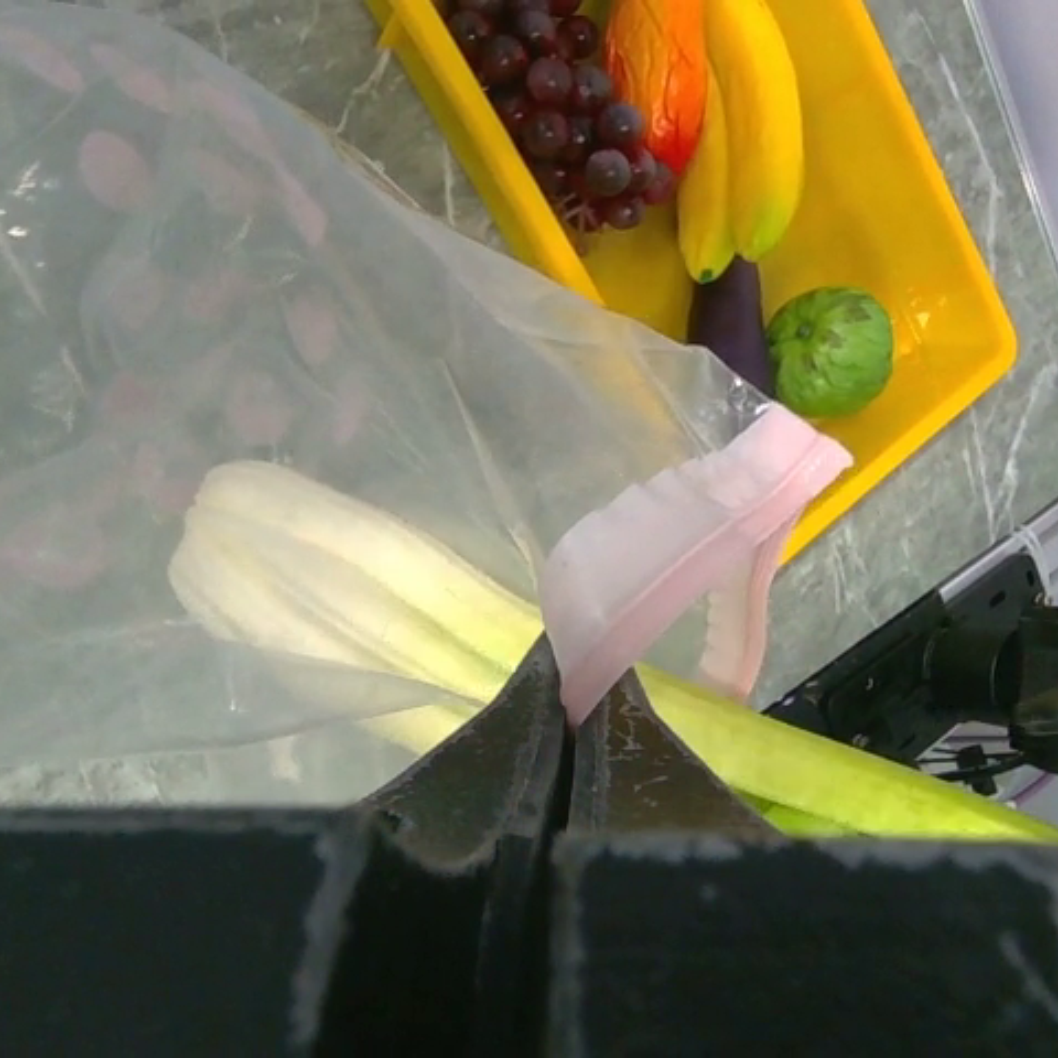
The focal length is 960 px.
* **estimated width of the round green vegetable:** 64 millimetres
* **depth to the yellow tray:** 574 millimetres
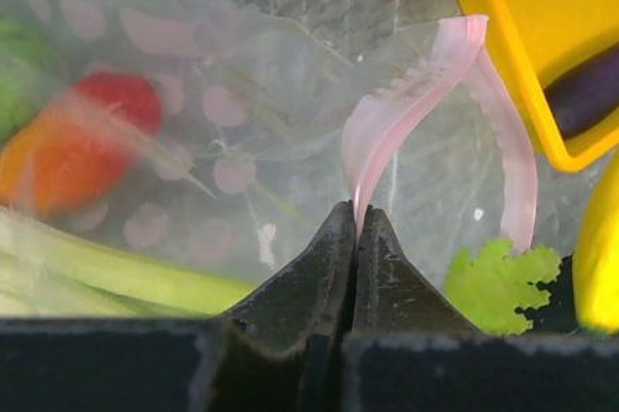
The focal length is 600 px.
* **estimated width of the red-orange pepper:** 58 millimetres
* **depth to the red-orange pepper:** 341 millimetres
